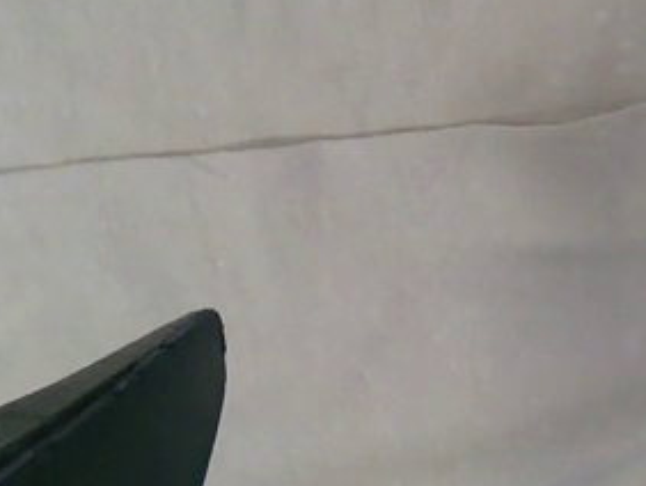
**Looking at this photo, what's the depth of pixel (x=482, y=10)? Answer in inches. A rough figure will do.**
8

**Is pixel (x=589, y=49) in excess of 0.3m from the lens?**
No

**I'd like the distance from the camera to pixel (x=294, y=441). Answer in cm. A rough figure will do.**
26

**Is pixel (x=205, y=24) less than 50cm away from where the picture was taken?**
Yes

